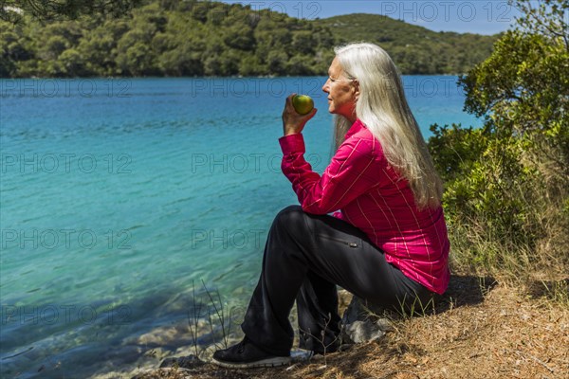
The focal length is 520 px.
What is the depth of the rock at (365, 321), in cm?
317.2
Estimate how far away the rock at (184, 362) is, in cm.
336.7
